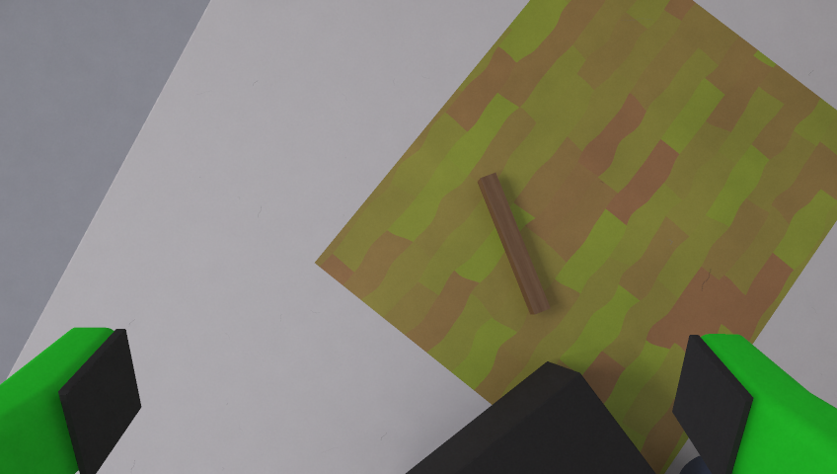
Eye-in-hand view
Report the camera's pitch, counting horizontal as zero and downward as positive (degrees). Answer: 83
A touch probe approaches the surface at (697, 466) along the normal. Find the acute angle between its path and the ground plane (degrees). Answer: 0
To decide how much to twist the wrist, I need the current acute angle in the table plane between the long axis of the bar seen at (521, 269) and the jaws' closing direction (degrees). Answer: 68
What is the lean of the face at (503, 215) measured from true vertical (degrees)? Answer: 90
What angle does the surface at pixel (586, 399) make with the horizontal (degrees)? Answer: 0
